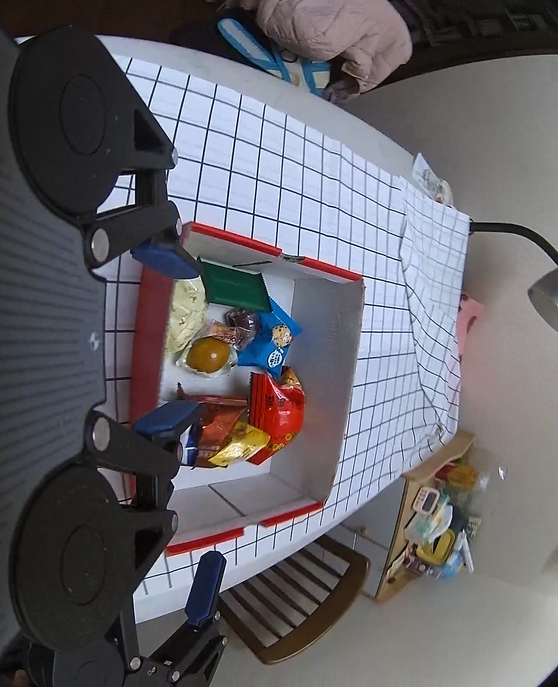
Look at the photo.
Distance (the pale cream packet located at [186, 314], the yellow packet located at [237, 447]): 14.6 centimeters
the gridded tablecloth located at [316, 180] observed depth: 42.2 centimeters
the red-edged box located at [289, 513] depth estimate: 32.2 centimeters
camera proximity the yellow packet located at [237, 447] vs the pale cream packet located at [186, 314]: the pale cream packet
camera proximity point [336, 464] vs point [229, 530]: point [229, 530]
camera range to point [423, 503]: 74.5 centimeters
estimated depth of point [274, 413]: 33.8 centimeters
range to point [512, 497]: 74.2 centimeters
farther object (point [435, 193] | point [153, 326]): point [435, 193]
